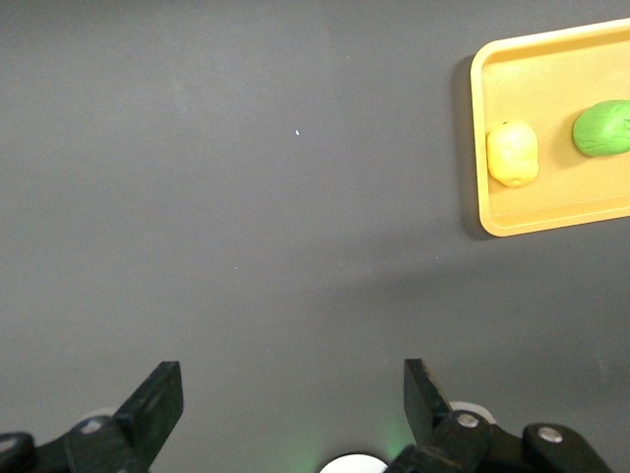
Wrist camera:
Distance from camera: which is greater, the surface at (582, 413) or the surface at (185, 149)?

The surface at (582, 413)

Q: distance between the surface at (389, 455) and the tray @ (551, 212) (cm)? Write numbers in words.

Forty-nine centimetres

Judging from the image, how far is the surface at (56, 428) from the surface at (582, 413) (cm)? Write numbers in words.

Ninety-one centimetres

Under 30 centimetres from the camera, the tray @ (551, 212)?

No

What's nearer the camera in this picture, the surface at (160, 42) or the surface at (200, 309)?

The surface at (160, 42)

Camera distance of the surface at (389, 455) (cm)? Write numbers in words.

Sixty-seven centimetres

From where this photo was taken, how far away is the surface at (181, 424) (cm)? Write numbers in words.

Sixty-five centimetres

